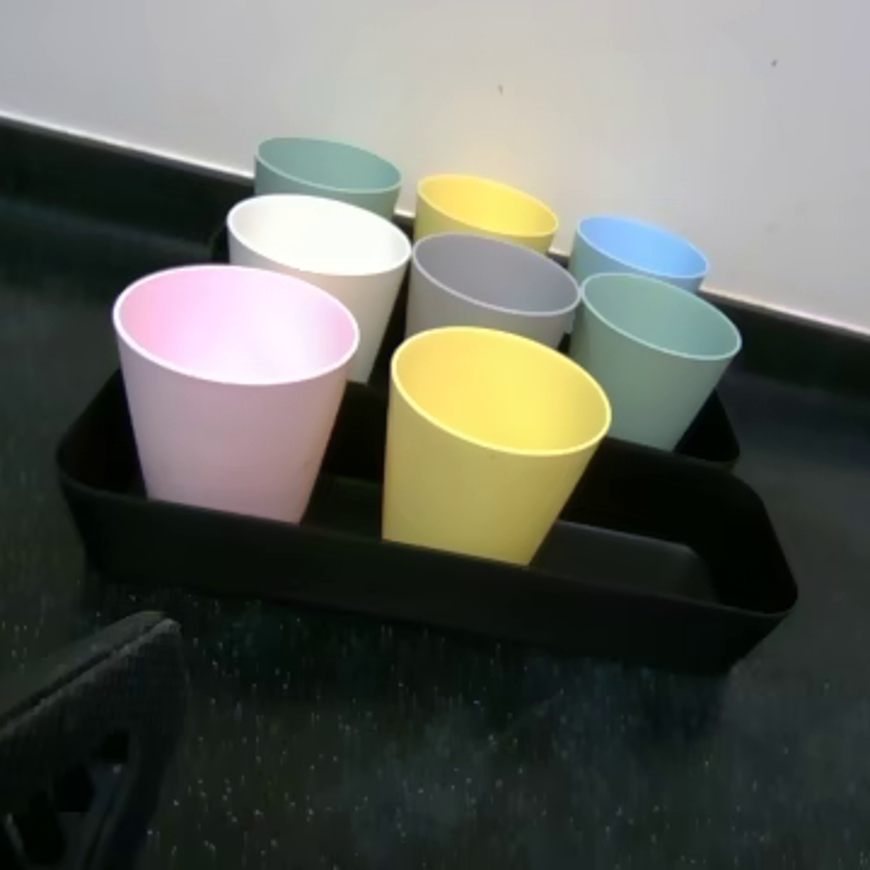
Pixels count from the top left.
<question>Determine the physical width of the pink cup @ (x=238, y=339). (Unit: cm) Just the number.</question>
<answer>6.8</answer>
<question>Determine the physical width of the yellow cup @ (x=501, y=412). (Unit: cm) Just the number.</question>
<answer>6.9</answer>
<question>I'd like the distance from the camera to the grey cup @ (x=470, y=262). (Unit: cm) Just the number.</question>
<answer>40.4</answer>
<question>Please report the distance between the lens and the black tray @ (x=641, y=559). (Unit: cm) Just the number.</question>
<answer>37.5</answer>
